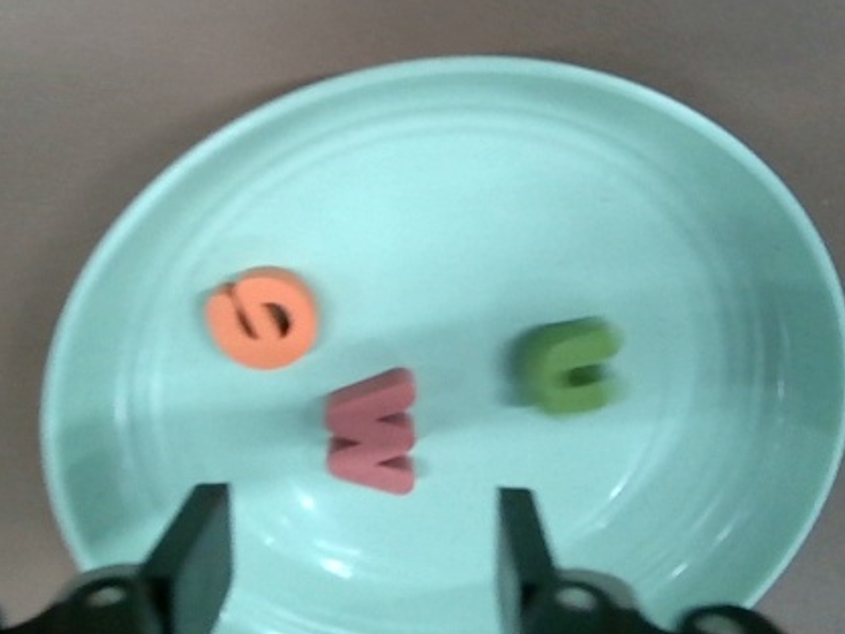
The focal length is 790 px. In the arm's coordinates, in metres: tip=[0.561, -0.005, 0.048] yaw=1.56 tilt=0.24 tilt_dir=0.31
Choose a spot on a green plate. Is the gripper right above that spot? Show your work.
Green plate: at (679, 220)
Spot straight below the gripper: (362, 410)
Offset right in the image ≈ 0.079 m
Offset up in the image ≈ 0.051 m
Image right, in the arm's axes = (cos(yaw), sin(yaw)) = (cos(1.56), sin(1.56)) = (0.011, 1.000)
Image up, in the arm's axes = (-sin(yaw), cos(yaw)) = (-1.000, 0.011)
Move = offset right × image right + offset up × image up = 0.079 × (0.011, 1.000) + 0.051 × (-1.000, 0.011) = (-0.050, 0.080) m
Goal = tip + move = (0.561, -0.005) + (-0.050, 0.080) = (0.511, 0.075) m
Distance to move = √((-0.050)² + 0.080²) = 0.094 m
Lined up (within 0.02 m)? 0.094 ≥ 0.02, so no
